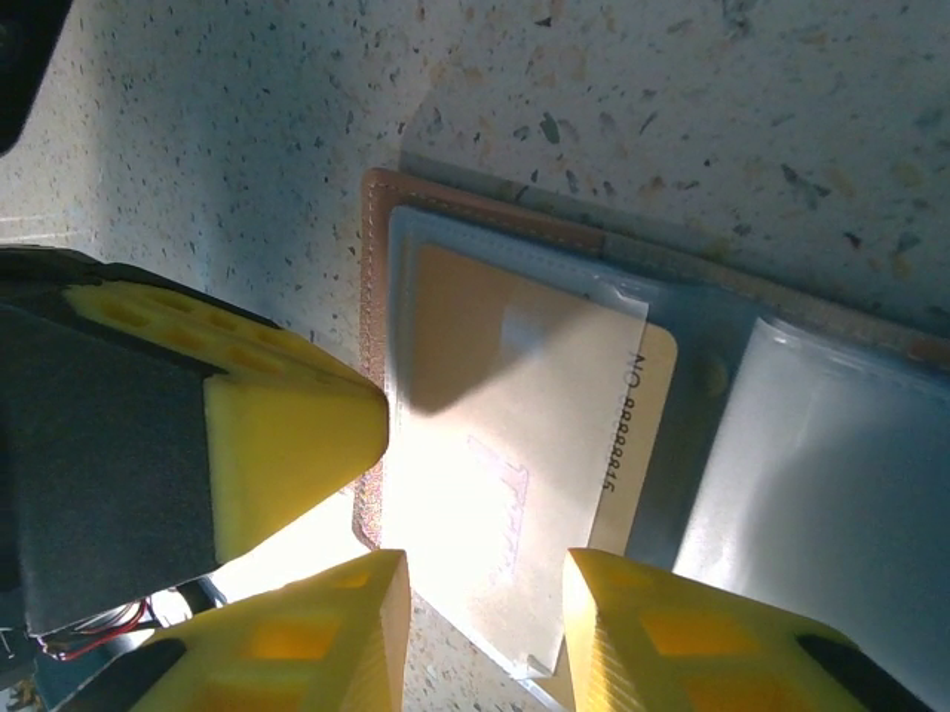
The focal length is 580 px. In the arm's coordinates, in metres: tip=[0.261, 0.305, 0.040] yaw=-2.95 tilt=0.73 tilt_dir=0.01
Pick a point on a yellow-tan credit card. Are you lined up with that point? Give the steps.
Yellow-tan credit card: pixel (506, 432)
Going straight down, the gripper lands at: (552, 526)
Gap right in the picture ≈ -0.010 m
Gap up in the picture ≈ 0.016 m
Picture right, in the arm's axes = (cos(yaw), sin(yaw)) = (cos(-2.95), sin(-2.95)) = (-0.982, -0.190)
Picture up, in the arm's axes = (-sin(yaw), cos(yaw)) = (0.190, -0.982)
Move = gap right × picture right + gap up × picture up = -0.010 × (-0.982, -0.190) + 0.016 × (0.190, -0.982) = (0.013, -0.014) m
Target = tip + move = (0.261, 0.305) + (0.013, -0.014) = (0.274, 0.291) m
Distance to move = √(0.013² + (-0.014)²) = 0.019 m
Lined up (within 0.02 m)? 0.019 < 0.02, so yes
